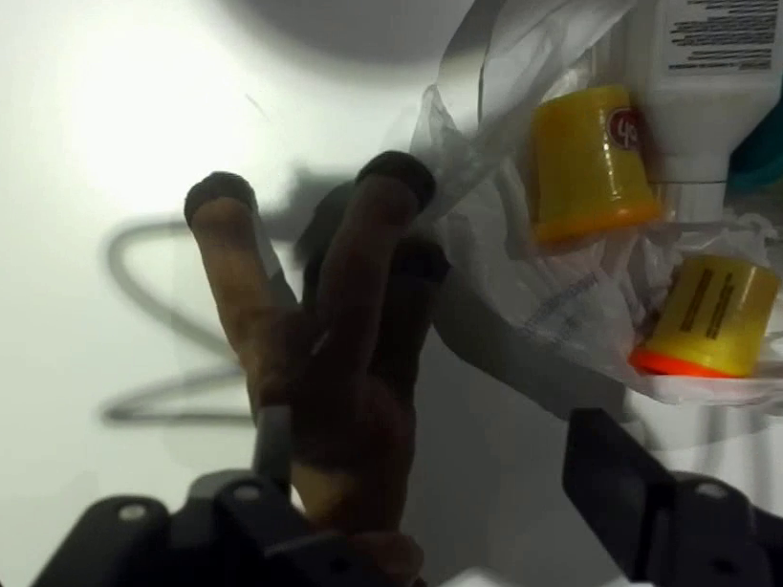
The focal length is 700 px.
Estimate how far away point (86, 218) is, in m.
0.324
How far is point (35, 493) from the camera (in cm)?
36.2
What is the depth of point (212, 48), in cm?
30.6
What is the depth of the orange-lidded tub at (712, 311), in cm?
30.8
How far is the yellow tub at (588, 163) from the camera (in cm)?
28.7
